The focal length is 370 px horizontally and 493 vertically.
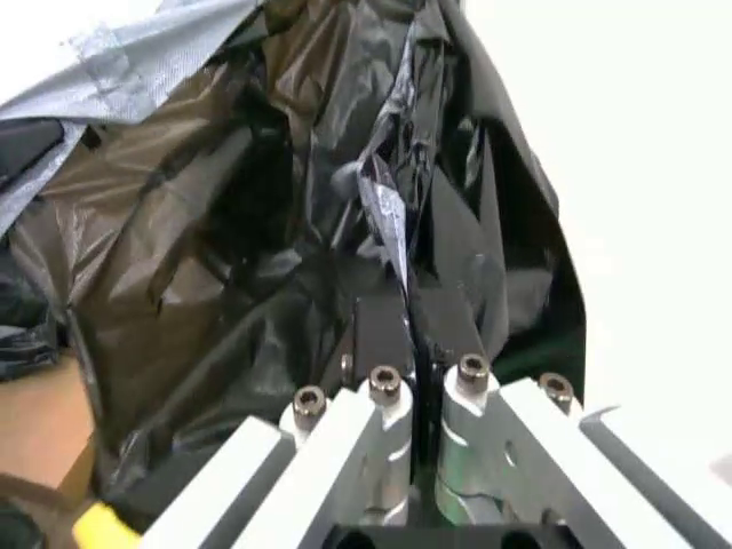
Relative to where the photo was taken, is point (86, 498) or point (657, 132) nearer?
point (657, 132)

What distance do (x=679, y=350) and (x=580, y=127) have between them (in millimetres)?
235

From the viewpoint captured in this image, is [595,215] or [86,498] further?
[86,498]

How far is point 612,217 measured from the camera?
1.227ft

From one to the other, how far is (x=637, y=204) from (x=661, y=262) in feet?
0.193

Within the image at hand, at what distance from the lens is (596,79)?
0.329 m

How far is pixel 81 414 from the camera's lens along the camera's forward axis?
2.125 feet

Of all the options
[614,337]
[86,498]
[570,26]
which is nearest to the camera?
[570,26]

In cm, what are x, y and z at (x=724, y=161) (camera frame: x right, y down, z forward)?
(32.2, -7.6, 32.6)

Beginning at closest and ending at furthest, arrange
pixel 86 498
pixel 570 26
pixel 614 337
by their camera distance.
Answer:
1. pixel 570 26
2. pixel 614 337
3. pixel 86 498

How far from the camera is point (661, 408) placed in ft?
1.470

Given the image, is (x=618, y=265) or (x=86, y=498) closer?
(x=618, y=265)

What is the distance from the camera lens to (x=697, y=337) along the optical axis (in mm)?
400

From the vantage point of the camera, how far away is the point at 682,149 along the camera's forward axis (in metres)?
0.331

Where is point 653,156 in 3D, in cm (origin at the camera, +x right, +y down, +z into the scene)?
(27.0, -8.3, 34.0)

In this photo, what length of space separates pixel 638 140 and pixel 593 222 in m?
0.070

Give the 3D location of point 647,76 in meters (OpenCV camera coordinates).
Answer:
(0.246, -0.129, 0.317)

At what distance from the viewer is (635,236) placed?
1.230 ft

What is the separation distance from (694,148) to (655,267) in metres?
0.095

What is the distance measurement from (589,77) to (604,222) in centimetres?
11.4

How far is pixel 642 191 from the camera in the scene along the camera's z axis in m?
0.355

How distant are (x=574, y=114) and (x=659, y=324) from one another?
210 millimetres

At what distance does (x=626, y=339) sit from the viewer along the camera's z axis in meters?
0.425
